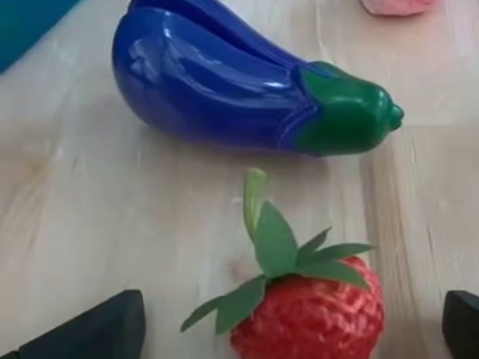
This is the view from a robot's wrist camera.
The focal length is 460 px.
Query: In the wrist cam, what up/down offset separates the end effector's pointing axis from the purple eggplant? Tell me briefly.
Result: Roughly 2.0 inches up.
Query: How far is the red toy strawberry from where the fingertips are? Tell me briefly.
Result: Estimated at 1.0 inches.
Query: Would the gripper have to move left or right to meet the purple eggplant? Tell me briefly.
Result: It's left for the purple eggplant.
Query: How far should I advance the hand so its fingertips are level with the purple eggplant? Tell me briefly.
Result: About 0.7 inches along the axis.
